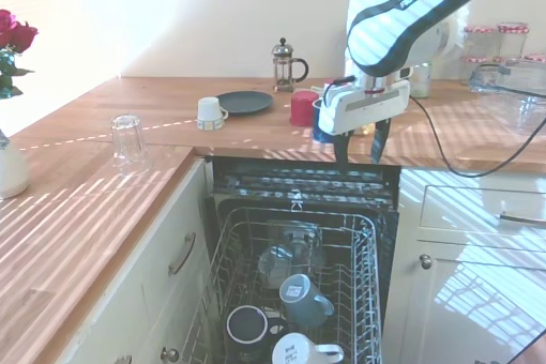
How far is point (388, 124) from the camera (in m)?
0.82
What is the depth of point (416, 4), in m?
0.54
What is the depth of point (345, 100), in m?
0.73
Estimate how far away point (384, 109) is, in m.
0.79
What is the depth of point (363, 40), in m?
0.60
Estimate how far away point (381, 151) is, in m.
0.84
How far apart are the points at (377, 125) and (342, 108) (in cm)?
13.4
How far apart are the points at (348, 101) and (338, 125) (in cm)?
4.6
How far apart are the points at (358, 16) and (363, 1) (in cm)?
9.0
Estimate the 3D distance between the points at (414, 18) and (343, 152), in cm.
30.5
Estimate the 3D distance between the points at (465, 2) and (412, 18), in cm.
6.0
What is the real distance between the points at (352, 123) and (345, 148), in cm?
5.1
